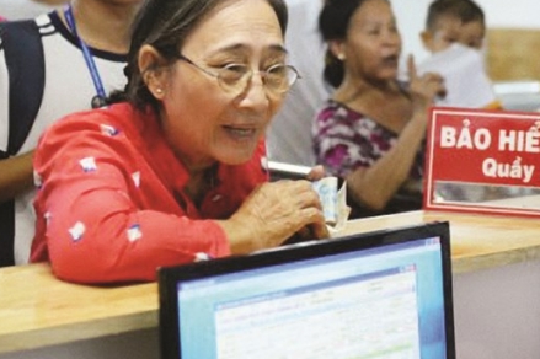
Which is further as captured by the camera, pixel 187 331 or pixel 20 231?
pixel 20 231

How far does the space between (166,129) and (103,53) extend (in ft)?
1.41

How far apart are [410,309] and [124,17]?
0.84 metres

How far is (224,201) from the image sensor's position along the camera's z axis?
1963 millimetres

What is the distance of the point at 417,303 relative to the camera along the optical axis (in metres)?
1.77

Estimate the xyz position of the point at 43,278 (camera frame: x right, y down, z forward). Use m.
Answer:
(-0.30, 0.13, 1.74)

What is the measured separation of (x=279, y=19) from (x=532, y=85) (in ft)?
20.7

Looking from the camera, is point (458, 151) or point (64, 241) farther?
point (458, 151)

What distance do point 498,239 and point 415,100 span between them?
1388 millimetres

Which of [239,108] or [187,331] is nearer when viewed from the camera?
[187,331]

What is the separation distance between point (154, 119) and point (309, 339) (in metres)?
0.43

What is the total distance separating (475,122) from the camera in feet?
7.32

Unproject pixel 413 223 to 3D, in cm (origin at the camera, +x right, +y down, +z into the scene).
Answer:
(24, 7, 212)

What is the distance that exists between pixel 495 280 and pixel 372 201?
3.49 feet

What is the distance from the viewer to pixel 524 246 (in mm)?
2047

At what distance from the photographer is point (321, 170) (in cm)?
206

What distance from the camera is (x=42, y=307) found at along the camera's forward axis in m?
1.59

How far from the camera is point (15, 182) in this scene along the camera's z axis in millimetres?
2118

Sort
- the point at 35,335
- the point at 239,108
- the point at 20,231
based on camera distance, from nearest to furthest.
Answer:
the point at 35,335, the point at 239,108, the point at 20,231

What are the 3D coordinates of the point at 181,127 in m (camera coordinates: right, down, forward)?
(-0.12, -0.07, 1.82)

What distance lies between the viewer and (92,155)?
1743 mm

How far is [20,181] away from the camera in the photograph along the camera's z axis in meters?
2.12

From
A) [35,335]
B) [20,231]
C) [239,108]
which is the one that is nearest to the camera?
[35,335]
